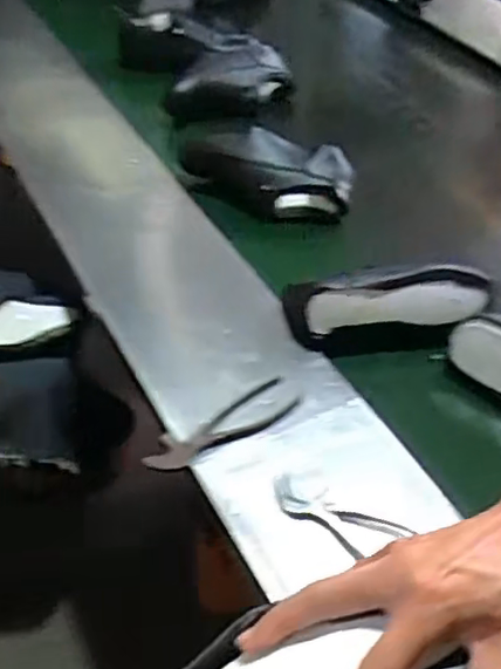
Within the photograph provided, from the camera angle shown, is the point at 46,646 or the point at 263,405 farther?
the point at 46,646

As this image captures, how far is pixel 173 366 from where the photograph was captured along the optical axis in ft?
2.986

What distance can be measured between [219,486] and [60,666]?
73.7 cm

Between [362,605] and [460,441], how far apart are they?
0.584 meters

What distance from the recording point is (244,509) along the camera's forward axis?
0.767 metres

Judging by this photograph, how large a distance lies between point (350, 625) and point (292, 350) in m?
0.582

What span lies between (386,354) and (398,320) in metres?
0.049

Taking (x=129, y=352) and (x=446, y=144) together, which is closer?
(x=129, y=352)

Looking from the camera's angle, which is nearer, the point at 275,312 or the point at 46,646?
the point at 275,312

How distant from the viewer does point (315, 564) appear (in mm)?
739

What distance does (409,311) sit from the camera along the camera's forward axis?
967mm

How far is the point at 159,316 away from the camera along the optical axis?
3.239 ft

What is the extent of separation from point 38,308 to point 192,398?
37.9cm

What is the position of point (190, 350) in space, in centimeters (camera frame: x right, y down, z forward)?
(-7.7, 2.1, 93.1)

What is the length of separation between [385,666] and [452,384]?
0.659 metres

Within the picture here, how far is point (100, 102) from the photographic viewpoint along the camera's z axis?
171.0 centimetres

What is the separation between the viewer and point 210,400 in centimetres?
88.3

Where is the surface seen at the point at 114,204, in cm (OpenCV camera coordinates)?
(-24.8, -23.5, 133.2)

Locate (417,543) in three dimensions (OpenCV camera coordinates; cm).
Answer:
(9.2, 11.6, 40.4)

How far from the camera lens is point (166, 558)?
1.429 meters

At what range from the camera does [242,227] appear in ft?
3.962

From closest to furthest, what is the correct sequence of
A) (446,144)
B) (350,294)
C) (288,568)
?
(288,568) < (350,294) < (446,144)

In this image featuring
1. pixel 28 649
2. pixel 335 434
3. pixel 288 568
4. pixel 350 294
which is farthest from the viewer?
pixel 28 649
